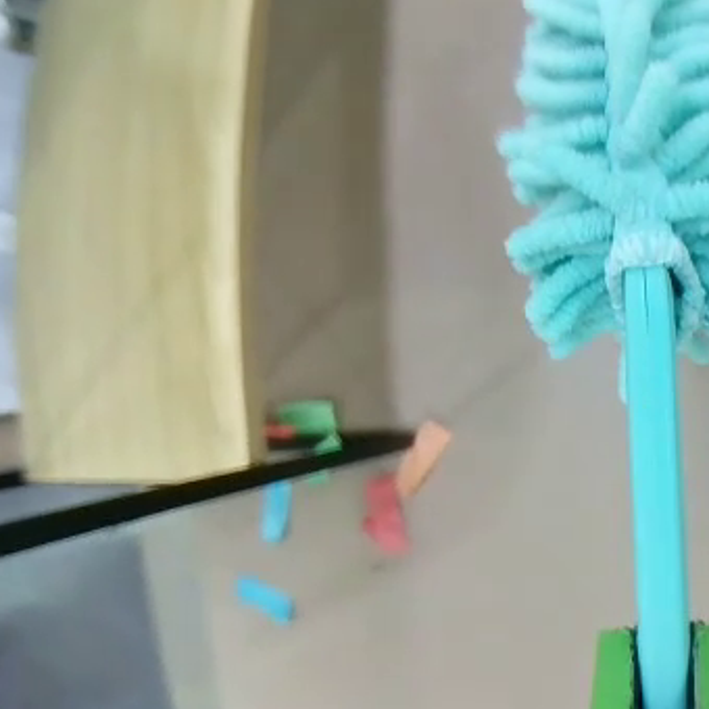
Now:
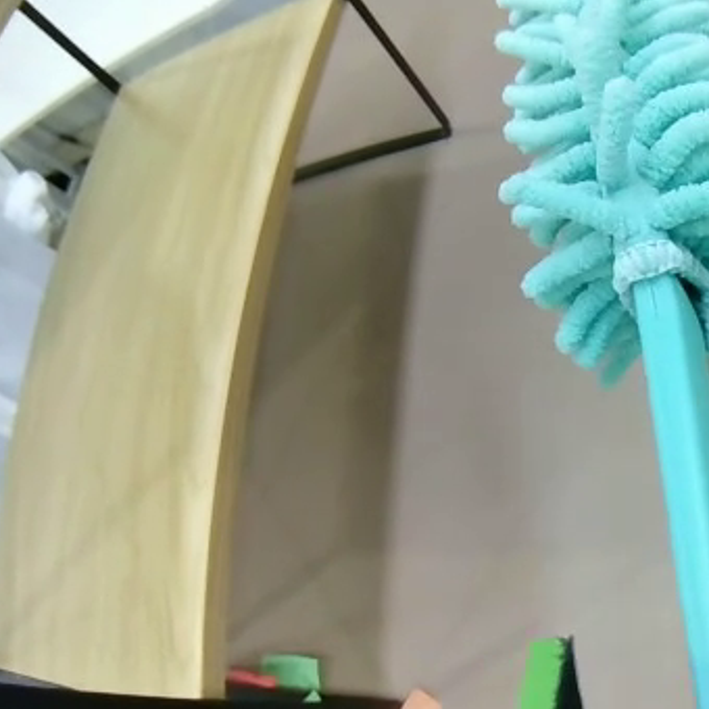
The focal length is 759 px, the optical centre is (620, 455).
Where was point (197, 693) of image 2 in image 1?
[246, 461]
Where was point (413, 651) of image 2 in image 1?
[421, 385]
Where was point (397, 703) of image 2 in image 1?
[410, 436]
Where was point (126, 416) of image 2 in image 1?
[135, 216]
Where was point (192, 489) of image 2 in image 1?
[216, 275]
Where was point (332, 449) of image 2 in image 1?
[324, 203]
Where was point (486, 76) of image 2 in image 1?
out of view
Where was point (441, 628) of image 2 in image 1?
[445, 361]
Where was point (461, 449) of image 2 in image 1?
[451, 192]
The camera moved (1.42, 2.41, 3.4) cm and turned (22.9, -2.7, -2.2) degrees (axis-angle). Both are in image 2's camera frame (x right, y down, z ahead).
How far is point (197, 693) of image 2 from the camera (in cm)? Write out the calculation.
In image 1: (246, 461)
Lens distortion: too large to triangulate
Estimated depth ~ 26.1 cm
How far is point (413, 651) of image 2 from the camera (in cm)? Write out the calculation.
In image 1: (421, 385)
Lens distortion: too large to triangulate
Estimated depth ~ 41.6 cm
